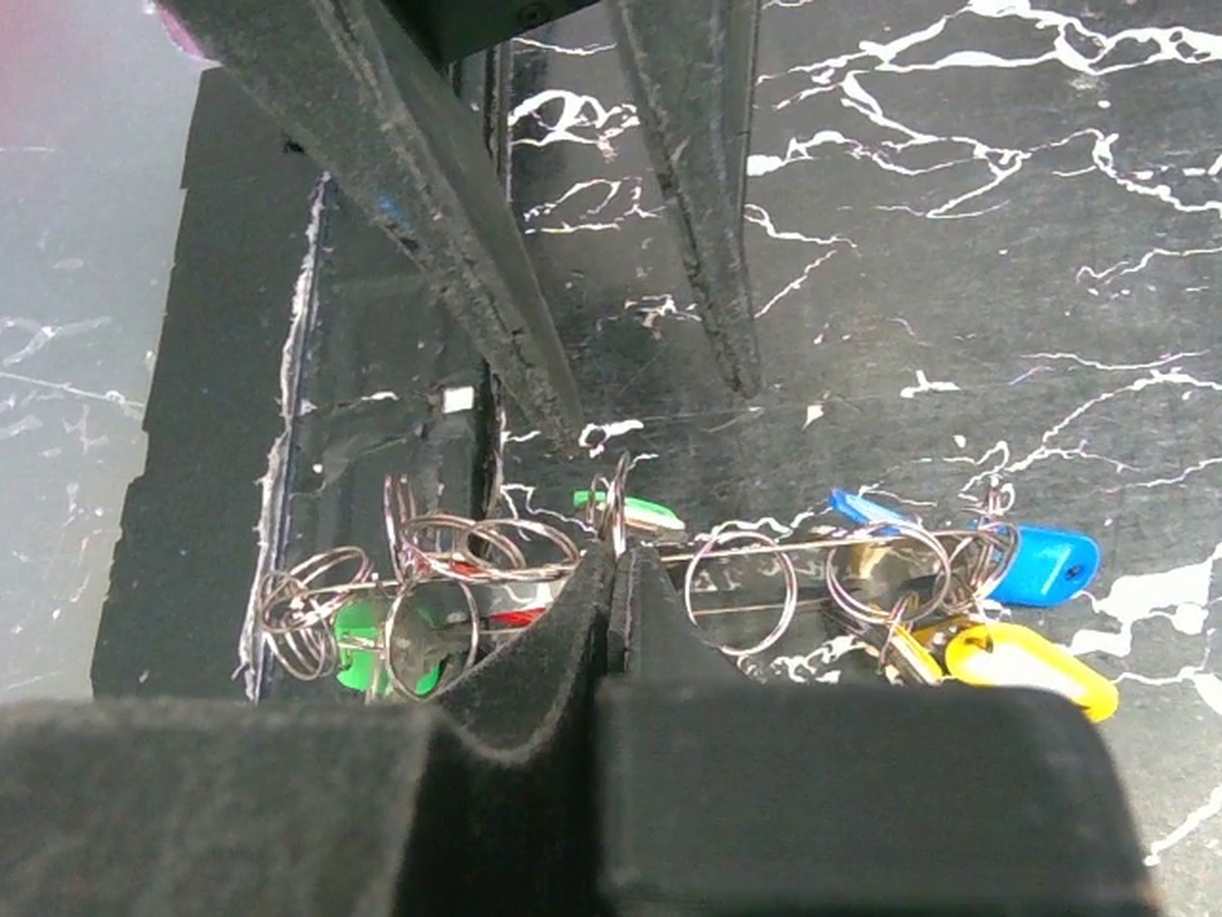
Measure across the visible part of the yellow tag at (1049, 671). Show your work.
Physical span ~ 4.1 cm
Opposite edges: (951, 641), (1117, 692)
Span in pixels = sqrt((1117 - 951)**2 + (692 - 641)**2) = 174 px
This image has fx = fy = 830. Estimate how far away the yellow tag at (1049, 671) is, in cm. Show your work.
Depth = focal length * physical span / span in pixels = 830 * 4.1 / 174 = 19.6 cm
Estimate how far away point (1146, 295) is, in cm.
24.9
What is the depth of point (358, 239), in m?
0.302
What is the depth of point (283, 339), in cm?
28.6
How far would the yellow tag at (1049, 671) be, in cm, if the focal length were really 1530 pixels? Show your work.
Depth = focal length * physical span / span in pixels = 1530 * 4.1 / 174 = 36.1 cm
